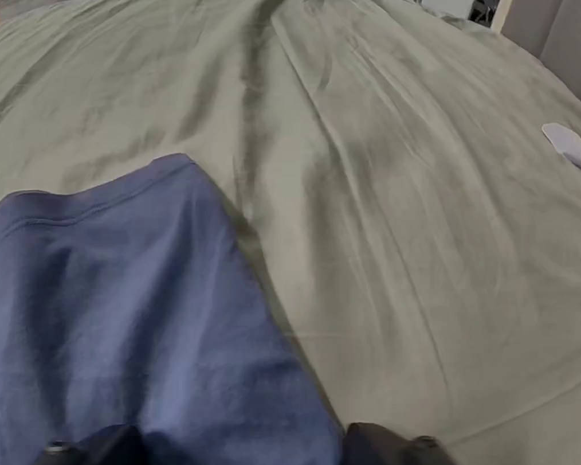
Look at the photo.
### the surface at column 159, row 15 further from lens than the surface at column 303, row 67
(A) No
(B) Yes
(B)

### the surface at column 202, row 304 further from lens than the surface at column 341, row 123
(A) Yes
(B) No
(B)

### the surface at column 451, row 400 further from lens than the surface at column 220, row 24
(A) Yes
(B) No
(B)

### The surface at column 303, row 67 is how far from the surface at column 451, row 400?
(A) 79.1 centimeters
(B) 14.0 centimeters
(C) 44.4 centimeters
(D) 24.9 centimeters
(D)

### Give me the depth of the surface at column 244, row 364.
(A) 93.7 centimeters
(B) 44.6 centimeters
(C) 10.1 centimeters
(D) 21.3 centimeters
(C)

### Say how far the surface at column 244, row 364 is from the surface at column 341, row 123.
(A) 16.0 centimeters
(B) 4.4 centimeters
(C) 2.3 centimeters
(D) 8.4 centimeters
(A)

